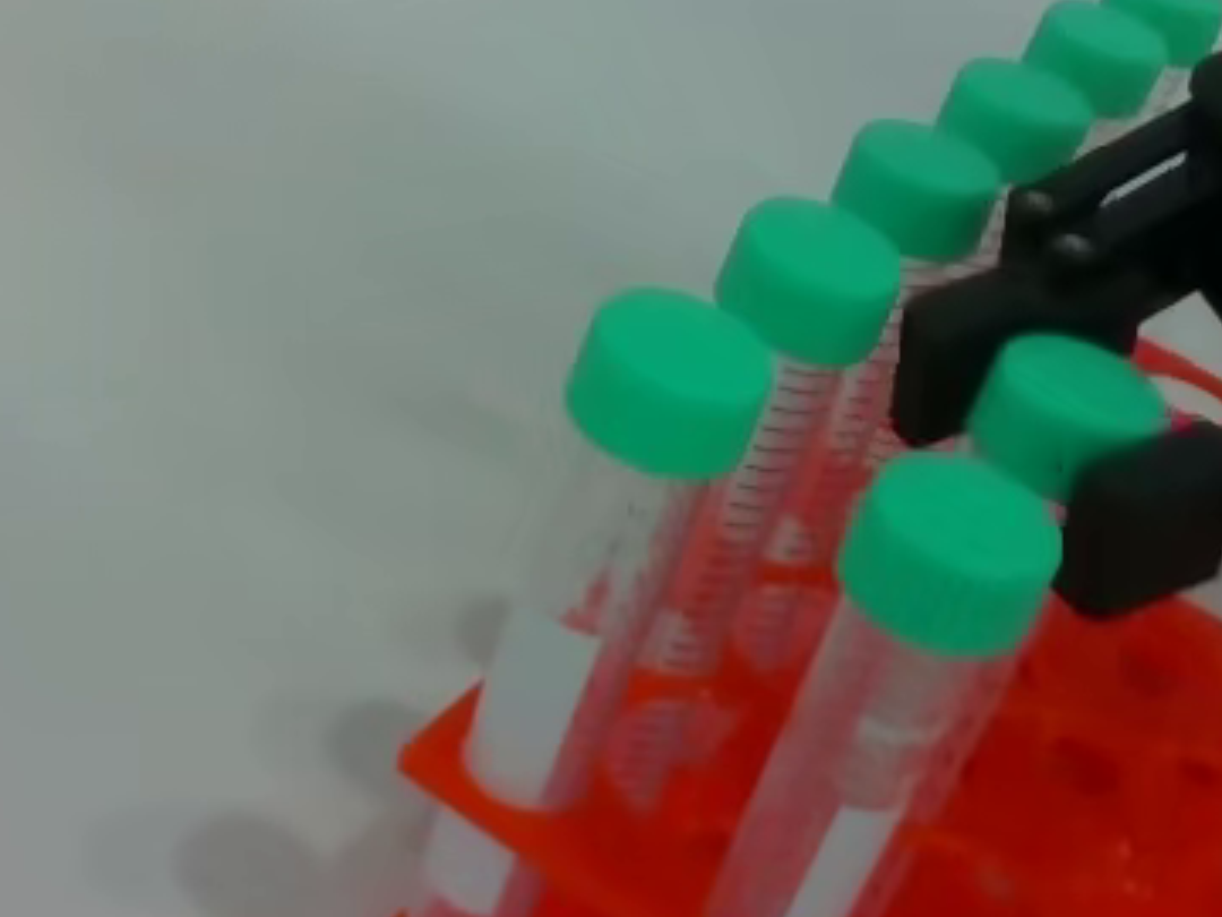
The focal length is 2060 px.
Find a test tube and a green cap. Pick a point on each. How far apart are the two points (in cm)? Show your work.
Test tube: pixel (667, 388), depth ≈ 21.0 cm
Green cap: pixel (955, 551), depth ≈ 20.2 cm
Offset in the image plane ≈ 3.2 cm
Depth offset = 21.0 − 20.2 = 0.8 cm
Distance = √(offset in the image plane² + depth offset²) = √(3.2² + 0.8²) = 3.3 cm
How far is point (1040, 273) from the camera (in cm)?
27.0
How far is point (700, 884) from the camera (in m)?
0.24
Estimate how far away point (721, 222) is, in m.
0.49
